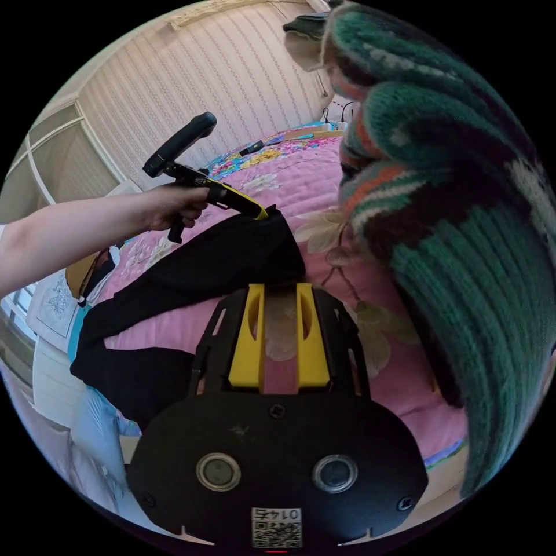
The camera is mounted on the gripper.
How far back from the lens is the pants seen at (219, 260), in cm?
25.2
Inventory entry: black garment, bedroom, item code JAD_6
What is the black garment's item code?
The item code is JAD_6.
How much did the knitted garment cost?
Can't tell from the photo.
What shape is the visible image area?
The image is a fisheye circle surrounded by black corners.
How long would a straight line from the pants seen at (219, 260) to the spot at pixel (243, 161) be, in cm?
76.6
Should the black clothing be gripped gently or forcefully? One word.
Gently
